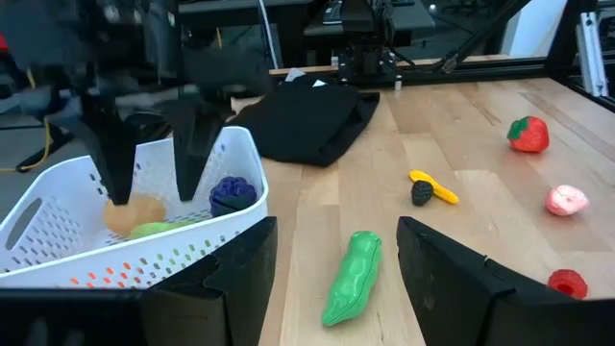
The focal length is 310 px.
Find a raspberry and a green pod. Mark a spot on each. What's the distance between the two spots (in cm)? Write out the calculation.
Raspberry: at (567, 282), depth ≈ 22.6 cm
Green pod: at (356, 279), depth ≈ 23.2 cm
Difference across the image ≈ 15.5 cm
Depth difference = 23.2 - 22.6 = 0.6 cm
Straight-line distance = sqrt(difference across the image^2 + depth difference^2) = sqrt(15.5^2 + 0.6^2) = 15.5 cm
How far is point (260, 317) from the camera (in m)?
0.084
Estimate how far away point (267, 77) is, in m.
0.224
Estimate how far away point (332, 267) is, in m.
0.275
